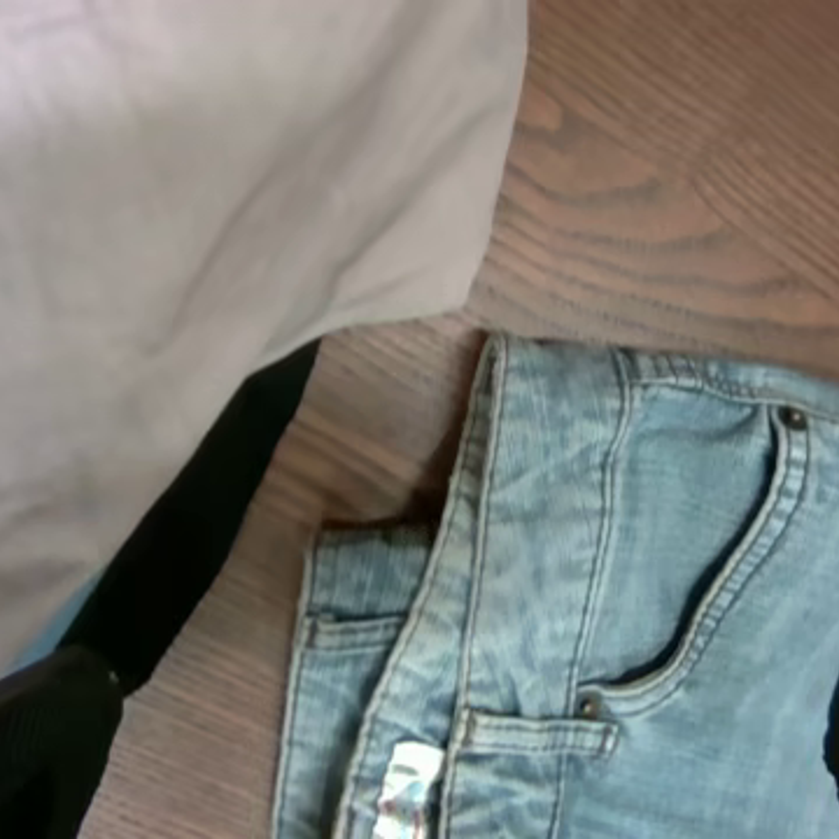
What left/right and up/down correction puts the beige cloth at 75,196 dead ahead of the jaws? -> Relative to where the gripper currently aims, the beige cloth lies 9.5 cm left and 4.1 cm up.
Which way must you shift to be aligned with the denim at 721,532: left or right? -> Aligning the TCP with the denim at 721,532 requires a shift to the right.
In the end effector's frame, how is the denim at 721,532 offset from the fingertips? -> The hand-frame displacement from the fingertips to the denim at 721,532 is 8.3 cm right, 7.1 cm down and 13.8 cm forward.
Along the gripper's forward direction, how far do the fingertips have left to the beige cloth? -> The approach-axis offset between the TCP and the beige cloth is 11.6 cm.
